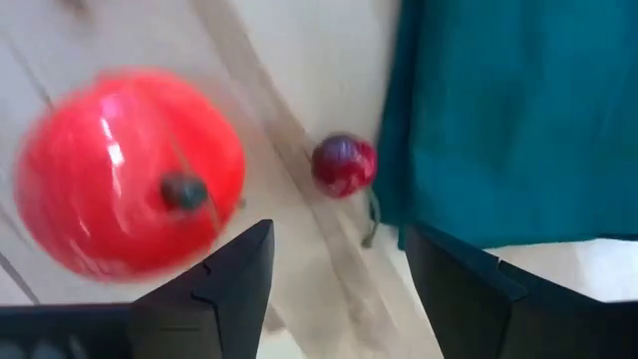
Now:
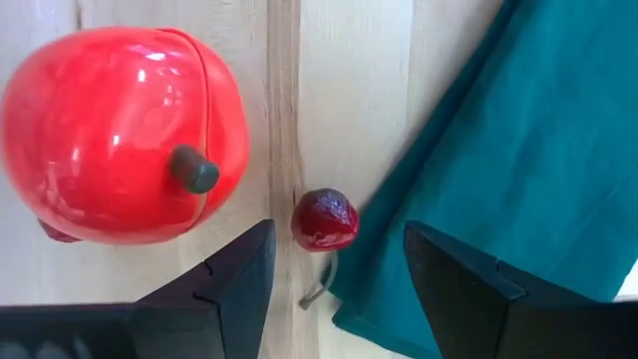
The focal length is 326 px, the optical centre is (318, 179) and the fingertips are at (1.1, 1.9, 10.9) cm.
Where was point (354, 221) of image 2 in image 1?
[369, 156]
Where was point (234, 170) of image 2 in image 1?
[235, 161]
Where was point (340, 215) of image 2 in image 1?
[353, 157]
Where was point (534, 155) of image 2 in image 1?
out of view
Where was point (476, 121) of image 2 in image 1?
out of view
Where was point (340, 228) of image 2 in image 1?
[357, 167]
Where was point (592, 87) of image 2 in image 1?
out of view
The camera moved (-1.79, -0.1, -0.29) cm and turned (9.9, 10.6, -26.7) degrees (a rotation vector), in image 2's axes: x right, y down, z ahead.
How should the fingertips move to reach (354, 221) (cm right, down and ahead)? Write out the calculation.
Same point in image 1: (369, 156)
Lens distortion: small
With the camera's turn undone = (369, 156) rotated by (-9.9, -10.6, 26.7) degrees = (302, 222)
Parallax in x = 302 − 354 = -52 px
Pixels from centre = 302 − 318 = -16 px
Depth = (focal length × move right − pixels from centre × move ahead) / parallax = (326 × (-1.79) − (-16) × (-0.29)) / (-52) = (-583.54 − 4.64) / (-52) = -588.18 / (-52) = 11.3 cm
Right of the camera = (x − centre x) × depth / focal length = (354 − 318) × 11.3 / 326 = 1.2 cm
Down from the camera = (y − centre y) × depth / focal length = (221 − 179) × 11.3 / 326 = 1.5 cm
Offset = (right, down, depth) − fingertips = (1.2, 1.5, 11.3) − (1.1, 1.9, 10.9) = (0.1, -0.4, 0.4) cm
Between the fingers? yes
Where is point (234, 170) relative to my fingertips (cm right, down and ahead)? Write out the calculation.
Same point in image 1: (235, 161)
Lens distortion: small
With the camera's turn undone = (235, 161) rotated by (-9.9, -10.6, 26.7) degrees = (175, 164)
Parallax in x = 175 − 234 = -59 px
Pixels from centre = 175 − 318 = -143 px
Depth = (focal length × move right − pixels from centre × move ahead) / parallax = (326 × (-1.79) − (-143) × (-0.29)) / (-59) = (-583.54 − 41.47) / (-59) = -625.01 / (-59) = 10.6 cm
Right of the camera = (x − centre x) × depth / focal length = (234 − 318) × 10.6 / 326 = -2.7 cm
Down from the camera = (y − centre y) × depth / focal length = (170 − 179) × 10.6 / 326 = -0.3 cm
Offset = (right, down, depth) − fingertips = (-2.7, -0.3, 10.6) − (1.1, 1.9, 10.9) = (-3.8, -2.2, -0.3) cm
Between the fingers? no
